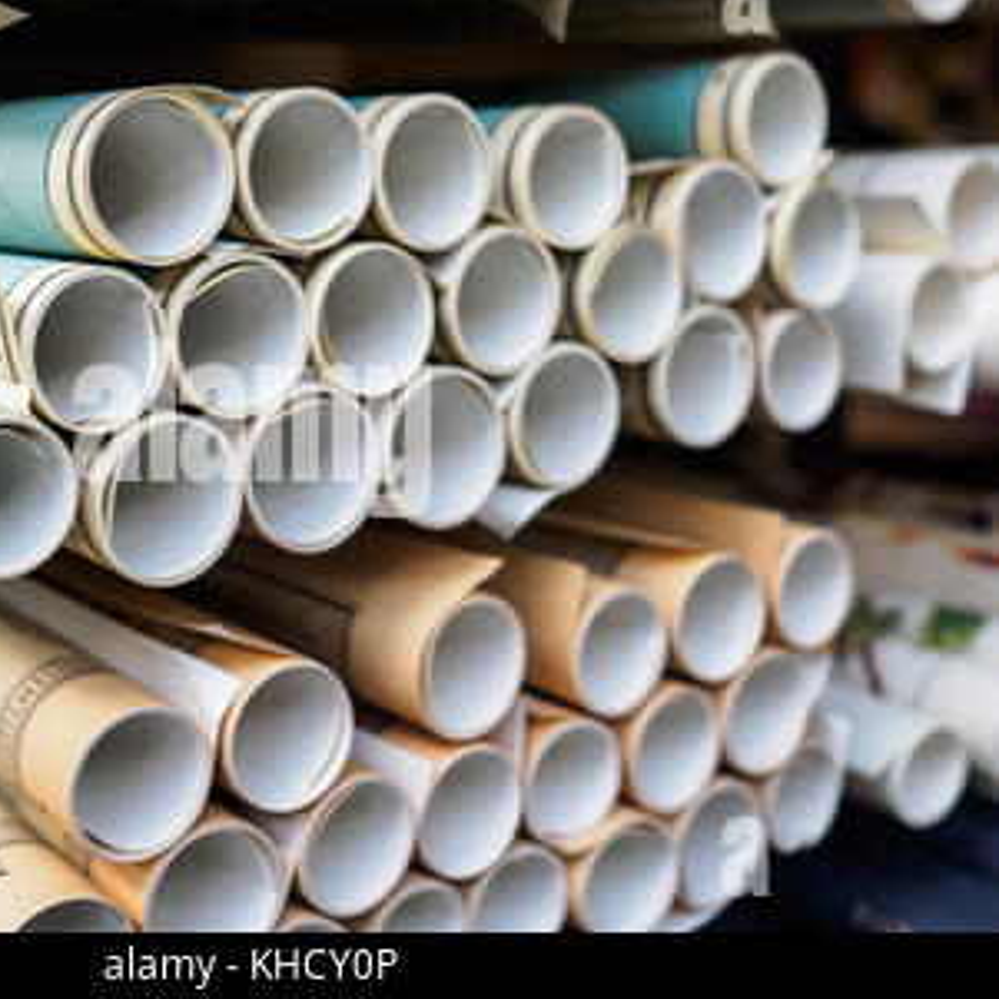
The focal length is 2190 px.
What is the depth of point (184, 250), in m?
0.798
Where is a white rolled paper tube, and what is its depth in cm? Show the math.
Position in the image: (160, 499)
Endpoints: (114, 569), (210, 426)
Span in pixels = sqrt((210 - 114)^2 + (569 - 426)^2) = 172 px
Physical span ≈ 6.3 cm
Distance = focal length * physical span / span in pixels = 2190 * 6.3 / 172 = 80.2 cm
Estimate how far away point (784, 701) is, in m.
1.023
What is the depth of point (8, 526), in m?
0.786
